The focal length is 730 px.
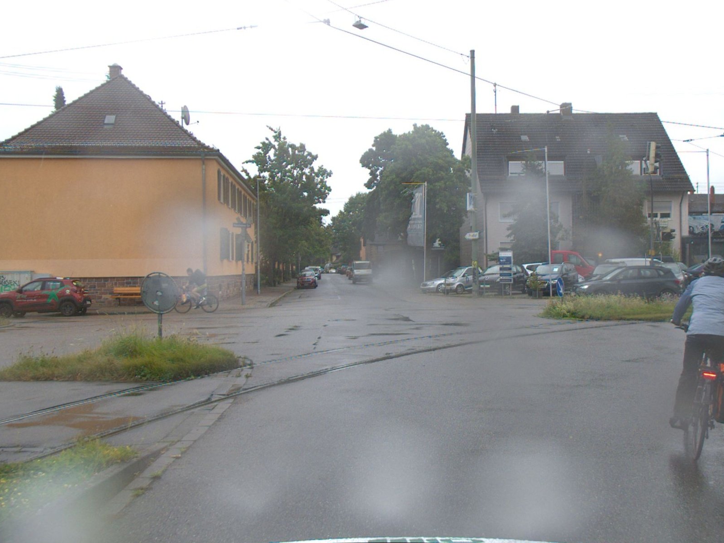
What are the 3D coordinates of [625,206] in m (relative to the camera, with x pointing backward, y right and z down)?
(-52.73, 19.24, -4.56)

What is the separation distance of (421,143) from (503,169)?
7.97 meters

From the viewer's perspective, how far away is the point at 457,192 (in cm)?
5285

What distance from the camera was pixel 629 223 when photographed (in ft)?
170

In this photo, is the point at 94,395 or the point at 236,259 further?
the point at 236,259

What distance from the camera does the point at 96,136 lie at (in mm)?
34960

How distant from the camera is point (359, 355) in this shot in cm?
1278

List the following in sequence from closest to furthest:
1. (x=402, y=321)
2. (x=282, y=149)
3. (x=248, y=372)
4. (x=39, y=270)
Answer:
(x=248, y=372), (x=402, y=321), (x=39, y=270), (x=282, y=149)

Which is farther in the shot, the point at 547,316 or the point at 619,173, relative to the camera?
the point at 619,173

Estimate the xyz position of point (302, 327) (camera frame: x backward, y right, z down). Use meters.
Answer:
(-19.47, -1.56, 1.41)

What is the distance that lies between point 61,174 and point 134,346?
25.7m

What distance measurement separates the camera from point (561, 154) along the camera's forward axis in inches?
2265

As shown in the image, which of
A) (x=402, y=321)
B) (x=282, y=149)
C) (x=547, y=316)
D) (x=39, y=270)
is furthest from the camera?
(x=282, y=149)

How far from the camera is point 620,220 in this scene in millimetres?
51932

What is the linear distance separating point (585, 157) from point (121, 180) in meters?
33.4

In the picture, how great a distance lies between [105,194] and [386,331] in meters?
21.3

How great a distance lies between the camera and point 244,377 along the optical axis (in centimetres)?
1043

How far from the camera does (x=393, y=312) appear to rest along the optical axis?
24708mm

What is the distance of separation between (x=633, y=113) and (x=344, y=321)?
48707 millimetres

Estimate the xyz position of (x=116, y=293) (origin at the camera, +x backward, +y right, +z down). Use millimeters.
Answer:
(-34374, -11408, 997)

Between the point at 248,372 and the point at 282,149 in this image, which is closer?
the point at 248,372

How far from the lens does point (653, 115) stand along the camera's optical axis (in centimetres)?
6105

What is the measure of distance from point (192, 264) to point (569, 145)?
35429 mm
